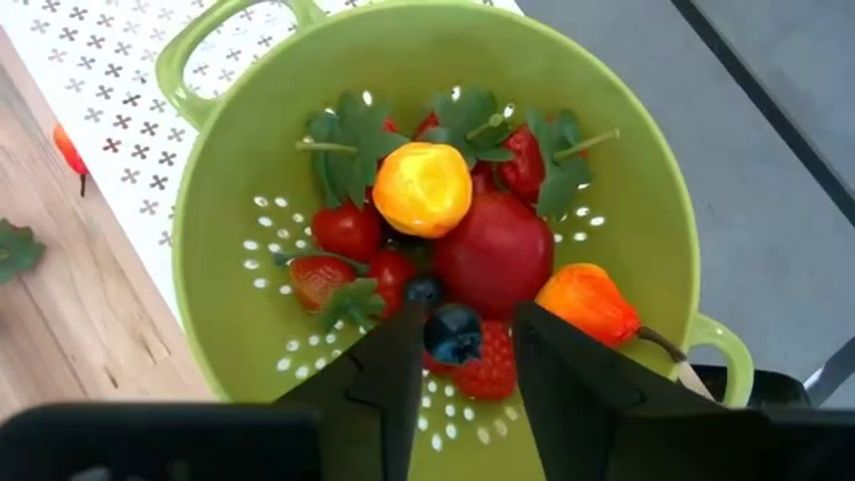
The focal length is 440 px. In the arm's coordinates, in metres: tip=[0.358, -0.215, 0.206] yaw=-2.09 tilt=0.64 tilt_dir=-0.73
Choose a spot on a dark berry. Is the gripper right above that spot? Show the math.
Dark berry: at (454, 334)
Spot straight below the gripper: (459, 320)
Offset right in the picture ≈ -0.002 m
Offset up in the picture ≈ -0.003 m
Picture right, in the arm's axes = (cos(yaw), sin(yaw)) = (cos(-2.09), sin(-2.09)) = (-0.496, -0.868)
Picture up, in the arm's axes = (-sin(yaw), cos(yaw)) = (0.868, -0.496)
Move = offset right * picture right + offset up * picture up = -0.002 * (-0.496, -0.868) + (-0.003) * (0.868, -0.496) = (-0.002, 0.003) m
Goal = tip + move = (0.358, -0.215) + (-0.002, 0.003) = (0.356, -0.212) m
Distance to move = sqrt((-0.002)^2 + 0.003^2) = 0.004 m
Lined up (within 0.02 m)? 0.004 < 0.02, so yes
